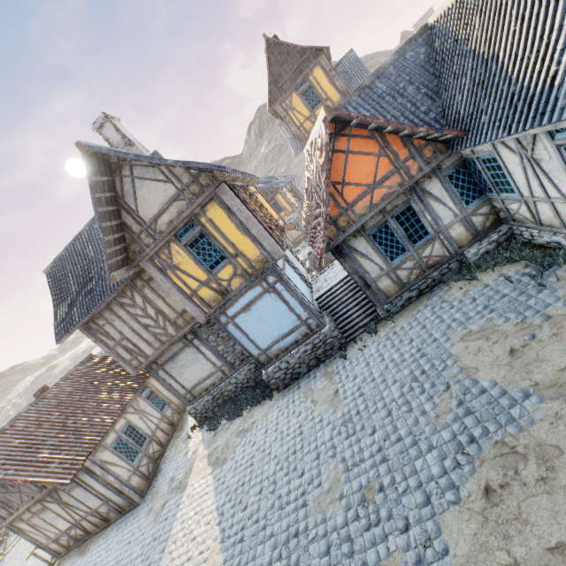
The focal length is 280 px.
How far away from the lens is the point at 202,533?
8.06 meters

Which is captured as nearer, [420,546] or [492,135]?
[420,546]

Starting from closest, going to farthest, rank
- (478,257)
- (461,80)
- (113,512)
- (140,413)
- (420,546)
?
(420,546) < (461,80) < (478,257) < (113,512) < (140,413)

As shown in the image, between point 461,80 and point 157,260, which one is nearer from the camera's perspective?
point 461,80

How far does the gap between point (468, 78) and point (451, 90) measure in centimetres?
75

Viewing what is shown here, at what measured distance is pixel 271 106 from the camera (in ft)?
61.5

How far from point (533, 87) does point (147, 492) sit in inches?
699

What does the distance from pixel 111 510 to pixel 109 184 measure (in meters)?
13.2

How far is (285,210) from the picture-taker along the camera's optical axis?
31.2 meters

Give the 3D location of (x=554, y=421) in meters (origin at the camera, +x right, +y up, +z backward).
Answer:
(4.41, -2.25, -4.61)

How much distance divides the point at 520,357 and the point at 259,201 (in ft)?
36.5

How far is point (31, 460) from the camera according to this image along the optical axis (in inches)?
429

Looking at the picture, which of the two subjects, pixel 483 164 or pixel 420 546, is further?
pixel 483 164

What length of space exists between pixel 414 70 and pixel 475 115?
3403 mm

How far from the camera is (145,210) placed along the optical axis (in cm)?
916

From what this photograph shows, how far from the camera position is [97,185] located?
8.11 meters

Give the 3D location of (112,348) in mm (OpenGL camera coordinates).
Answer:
(-7153, -2731, -11891)

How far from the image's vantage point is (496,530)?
411 centimetres

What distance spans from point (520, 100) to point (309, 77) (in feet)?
51.4

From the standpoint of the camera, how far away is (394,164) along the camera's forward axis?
7.84 metres

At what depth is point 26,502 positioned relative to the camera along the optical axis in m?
11.5

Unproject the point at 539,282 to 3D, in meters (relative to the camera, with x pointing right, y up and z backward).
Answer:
(5.94, 0.01, -6.54)

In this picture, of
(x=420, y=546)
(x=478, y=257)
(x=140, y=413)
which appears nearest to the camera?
(x=420, y=546)
